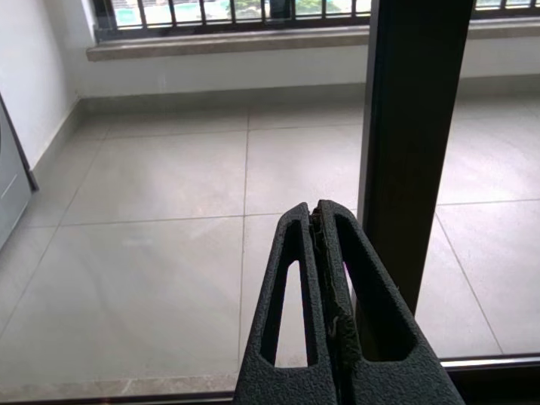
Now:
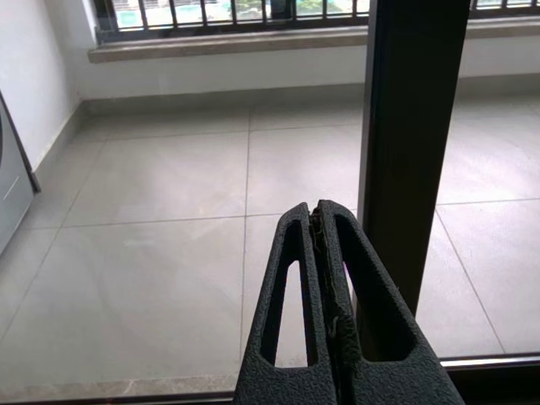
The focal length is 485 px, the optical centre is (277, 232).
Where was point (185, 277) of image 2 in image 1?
[184, 277]
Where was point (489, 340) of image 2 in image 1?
[486, 341]
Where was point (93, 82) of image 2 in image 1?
[91, 80]
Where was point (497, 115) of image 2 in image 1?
[495, 115]
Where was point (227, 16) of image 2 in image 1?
[226, 14]
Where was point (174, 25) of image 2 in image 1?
[173, 23]
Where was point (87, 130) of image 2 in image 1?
[86, 128]
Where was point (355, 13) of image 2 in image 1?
[354, 12]
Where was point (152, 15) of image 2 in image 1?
[151, 13]
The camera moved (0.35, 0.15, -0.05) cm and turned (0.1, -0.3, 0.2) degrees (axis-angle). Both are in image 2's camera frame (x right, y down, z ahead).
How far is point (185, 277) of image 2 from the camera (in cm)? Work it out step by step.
Same point in image 1: (184, 277)
Lens distortion: small
Without the rotation = (184, 277) rotated by (-0.1, 0.3, -0.2) degrees = (187, 278)
Disparity in x = 187 - 185 = 2 px, too small to triangulate
Depth ≈ 135.5 cm
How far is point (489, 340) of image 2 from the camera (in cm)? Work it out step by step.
Same point in image 1: (486, 341)
Lens distortion: small
Without the rotation = (486, 341) rotated by (-0.1, 0.3, -0.2) degrees = (489, 341)
Disparity in y = 341 - 340 = 1 px, too small to triangulate
Depth ≈ 118.4 cm
